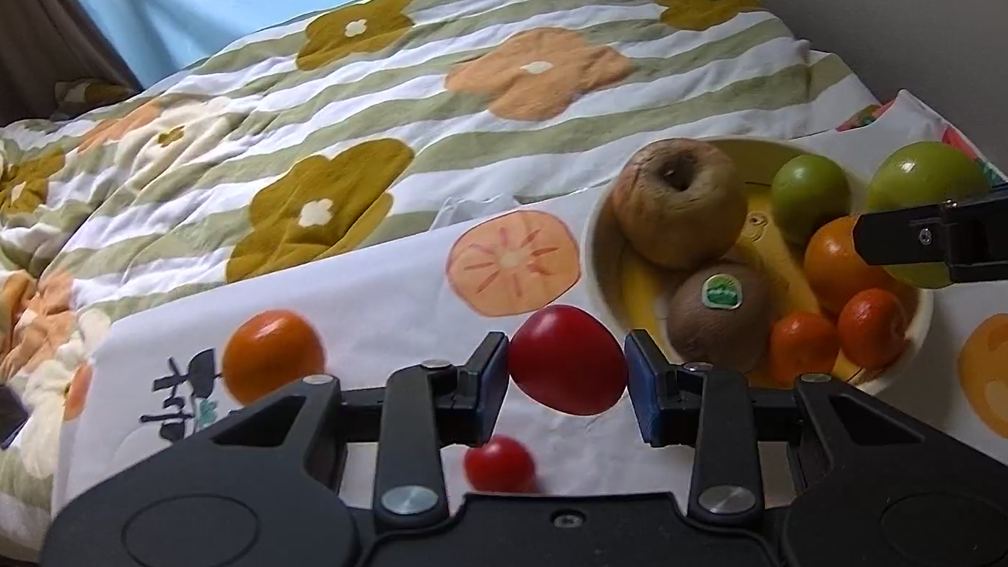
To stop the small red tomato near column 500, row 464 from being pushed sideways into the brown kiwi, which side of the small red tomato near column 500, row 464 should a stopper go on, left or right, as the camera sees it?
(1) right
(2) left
1
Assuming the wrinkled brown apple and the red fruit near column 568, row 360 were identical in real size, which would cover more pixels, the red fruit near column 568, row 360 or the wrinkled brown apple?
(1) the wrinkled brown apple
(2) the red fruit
2
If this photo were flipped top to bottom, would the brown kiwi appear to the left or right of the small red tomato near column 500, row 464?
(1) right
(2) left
1
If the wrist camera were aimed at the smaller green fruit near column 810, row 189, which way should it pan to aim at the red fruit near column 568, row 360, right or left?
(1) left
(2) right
1
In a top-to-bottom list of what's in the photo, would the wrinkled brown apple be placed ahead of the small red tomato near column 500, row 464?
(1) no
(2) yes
2
